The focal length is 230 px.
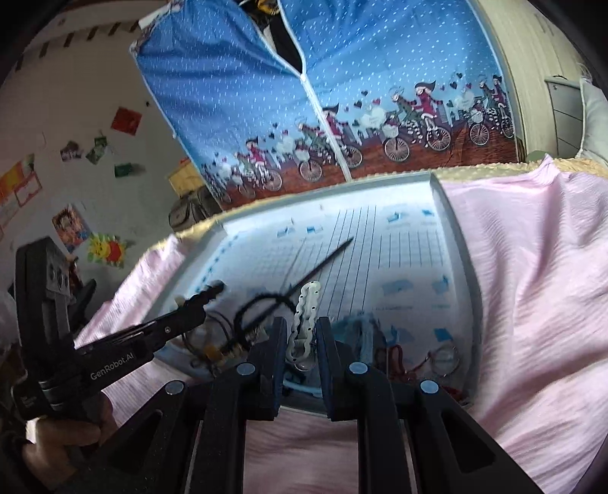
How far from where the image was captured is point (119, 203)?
162.6cm

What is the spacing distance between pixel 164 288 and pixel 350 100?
2.640 feet

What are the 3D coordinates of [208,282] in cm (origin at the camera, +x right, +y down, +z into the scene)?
(-12.7, 2.5, 30.7)

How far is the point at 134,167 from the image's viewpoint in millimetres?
1740

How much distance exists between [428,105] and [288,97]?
20.23 inches

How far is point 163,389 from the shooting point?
2.45 inches

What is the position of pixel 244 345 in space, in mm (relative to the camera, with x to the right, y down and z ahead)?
(-43, 62, 168)

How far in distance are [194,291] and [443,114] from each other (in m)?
0.896

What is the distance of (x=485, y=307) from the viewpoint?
0.122m

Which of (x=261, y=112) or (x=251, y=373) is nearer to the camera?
(x=251, y=373)

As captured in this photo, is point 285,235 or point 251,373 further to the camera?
point 285,235

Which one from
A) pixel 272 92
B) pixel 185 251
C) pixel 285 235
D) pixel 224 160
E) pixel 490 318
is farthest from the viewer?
pixel 224 160

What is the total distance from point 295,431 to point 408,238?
19.3cm

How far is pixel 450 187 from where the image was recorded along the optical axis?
0.239 meters

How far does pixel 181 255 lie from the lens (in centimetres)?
35.0

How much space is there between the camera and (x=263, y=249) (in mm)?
307

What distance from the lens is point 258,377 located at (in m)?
0.076

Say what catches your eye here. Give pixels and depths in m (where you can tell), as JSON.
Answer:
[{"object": "pink bedspread", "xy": [532, 266]}, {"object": "white wavy hair clip", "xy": [306, 312], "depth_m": 0.126}]
